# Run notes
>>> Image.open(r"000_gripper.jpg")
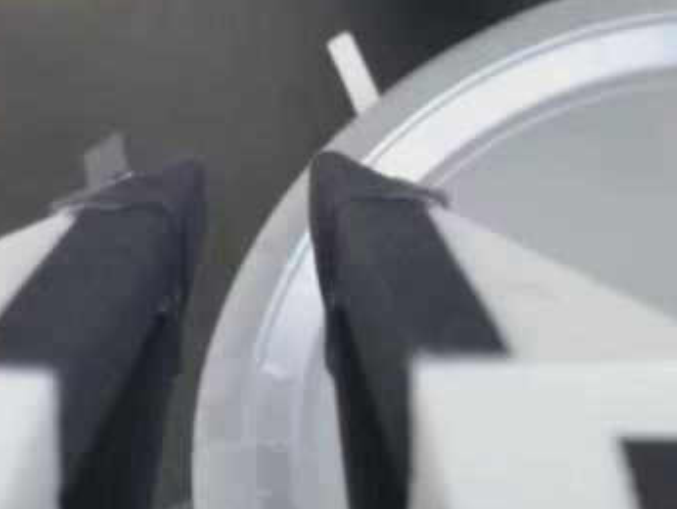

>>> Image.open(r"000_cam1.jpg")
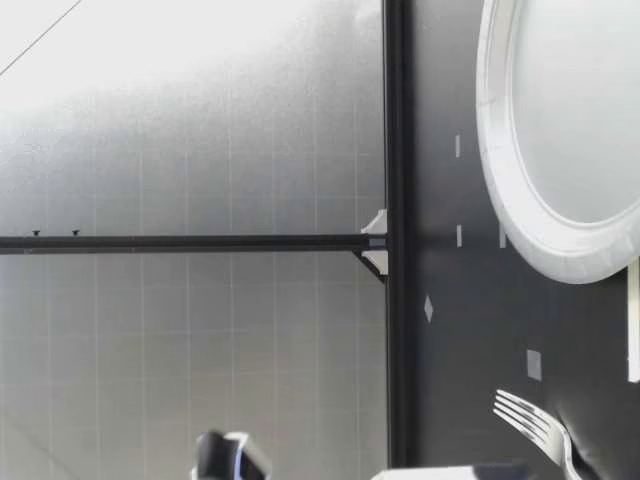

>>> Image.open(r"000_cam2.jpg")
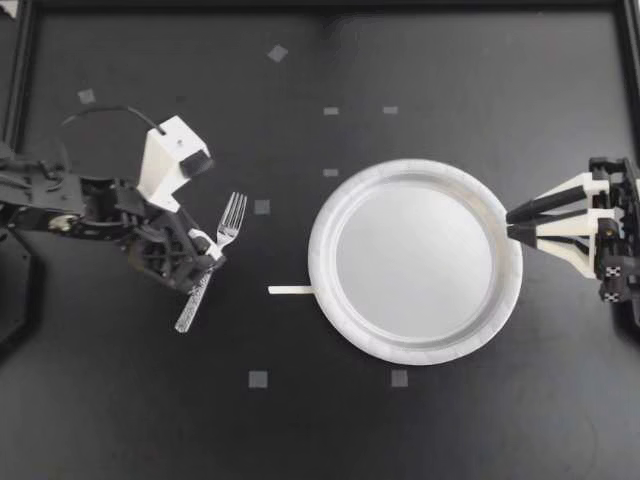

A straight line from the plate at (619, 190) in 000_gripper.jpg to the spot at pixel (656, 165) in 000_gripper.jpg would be 13 millimetres long.
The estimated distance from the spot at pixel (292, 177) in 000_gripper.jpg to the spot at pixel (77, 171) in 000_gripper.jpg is 105 millimetres.
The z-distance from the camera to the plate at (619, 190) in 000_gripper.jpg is 374 millimetres.
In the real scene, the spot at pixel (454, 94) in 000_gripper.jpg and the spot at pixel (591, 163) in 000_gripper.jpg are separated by 55 millimetres, point to point.
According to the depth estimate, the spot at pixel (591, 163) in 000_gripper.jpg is 383 millimetres from the camera.
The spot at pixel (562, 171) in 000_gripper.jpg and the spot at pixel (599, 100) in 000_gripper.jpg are 26 millimetres apart.
